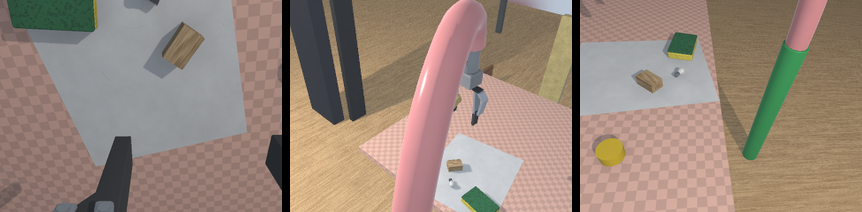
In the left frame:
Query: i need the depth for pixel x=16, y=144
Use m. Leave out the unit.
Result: 0.465
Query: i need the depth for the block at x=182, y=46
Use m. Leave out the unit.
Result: 0.341
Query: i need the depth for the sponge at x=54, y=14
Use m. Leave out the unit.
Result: 0.330
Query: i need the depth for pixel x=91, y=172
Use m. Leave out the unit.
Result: 0.490
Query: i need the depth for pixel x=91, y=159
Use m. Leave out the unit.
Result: 0.475
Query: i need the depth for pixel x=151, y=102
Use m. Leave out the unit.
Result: 0.413
